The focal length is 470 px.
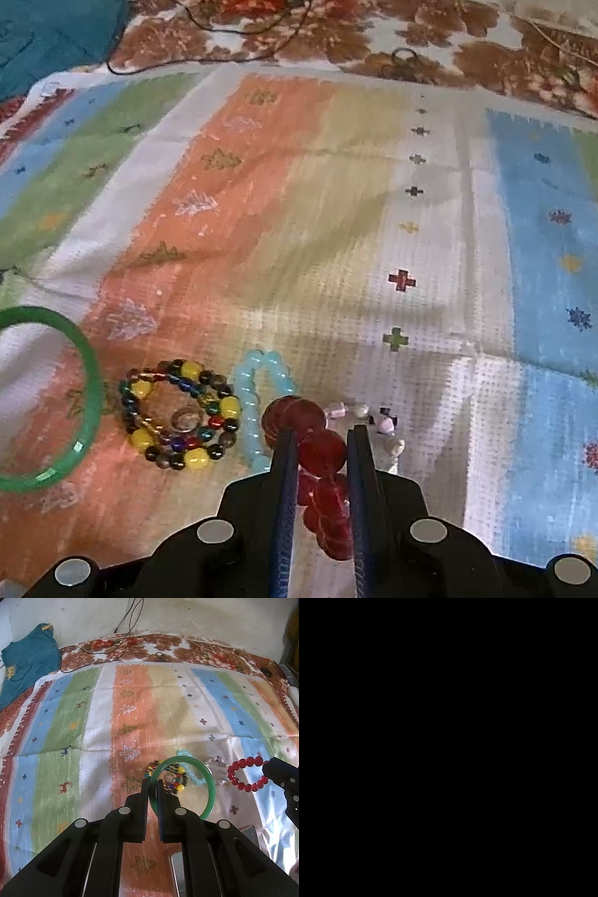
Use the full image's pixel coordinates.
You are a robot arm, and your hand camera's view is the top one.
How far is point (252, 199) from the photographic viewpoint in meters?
0.405

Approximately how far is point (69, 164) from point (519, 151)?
0.507m

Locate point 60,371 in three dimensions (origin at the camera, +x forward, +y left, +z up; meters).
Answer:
(0.298, 0.171, -0.048)

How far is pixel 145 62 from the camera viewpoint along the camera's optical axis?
66.7cm

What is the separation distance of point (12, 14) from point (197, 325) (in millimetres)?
893

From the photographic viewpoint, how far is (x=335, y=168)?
1.411ft

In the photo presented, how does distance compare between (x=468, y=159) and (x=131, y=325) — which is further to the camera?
(x=468, y=159)

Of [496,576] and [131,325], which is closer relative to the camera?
[496,576]

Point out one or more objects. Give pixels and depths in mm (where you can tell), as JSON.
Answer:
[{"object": "teal garment", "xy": [45, 13], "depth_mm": 683}, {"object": "red bead bracelet", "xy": [324, 451]}, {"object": "bangle", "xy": [89, 368]}, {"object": "multicoloured bead bracelet", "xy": [178, 417]}, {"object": "pale blue bead bracelet", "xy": [257, 382]}]

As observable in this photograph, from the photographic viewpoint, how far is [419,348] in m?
0.291

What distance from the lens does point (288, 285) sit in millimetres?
333

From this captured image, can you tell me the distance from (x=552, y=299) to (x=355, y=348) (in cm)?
16.1

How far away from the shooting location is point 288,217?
387mm

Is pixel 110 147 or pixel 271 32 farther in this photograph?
pixel 271 32

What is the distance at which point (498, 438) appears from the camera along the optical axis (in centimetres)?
24.8

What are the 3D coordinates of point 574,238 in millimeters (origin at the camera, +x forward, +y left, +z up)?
(363, -246, 59)

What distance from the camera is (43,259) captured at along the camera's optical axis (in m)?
0.369

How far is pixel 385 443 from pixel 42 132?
0.601m
